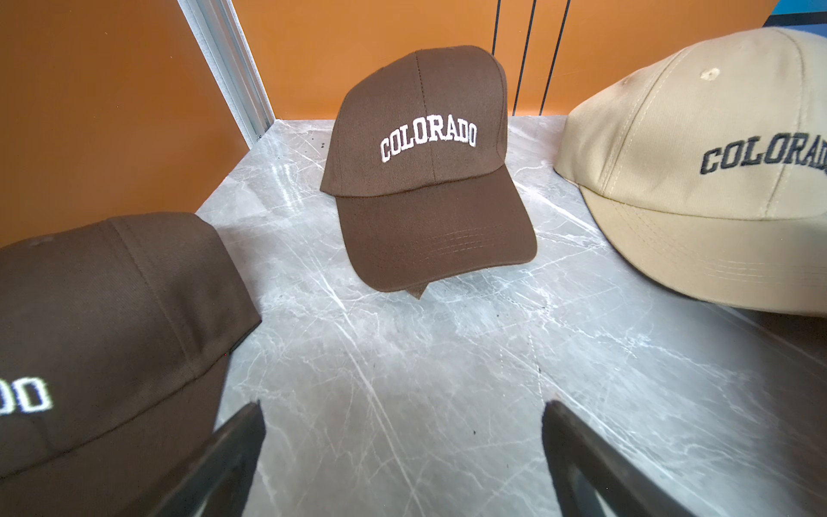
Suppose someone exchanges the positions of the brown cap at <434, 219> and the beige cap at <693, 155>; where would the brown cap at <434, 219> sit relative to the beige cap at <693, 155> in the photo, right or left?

right

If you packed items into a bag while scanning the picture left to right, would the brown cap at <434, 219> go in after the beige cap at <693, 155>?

no

